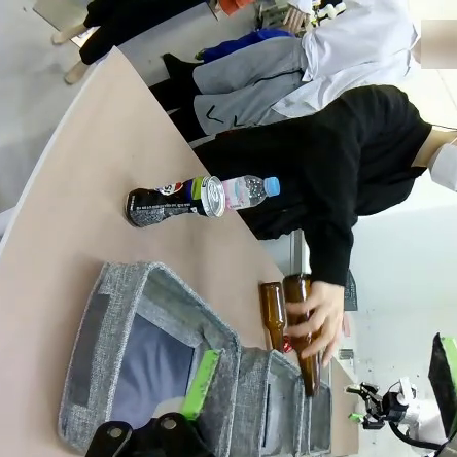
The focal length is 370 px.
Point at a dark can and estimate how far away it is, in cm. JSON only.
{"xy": [149, 206], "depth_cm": 48.3}
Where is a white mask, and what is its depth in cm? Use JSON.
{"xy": [449, 164], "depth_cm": 81.9}
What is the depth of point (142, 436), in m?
0.094
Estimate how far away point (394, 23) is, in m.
1.064
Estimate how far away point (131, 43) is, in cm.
183.3
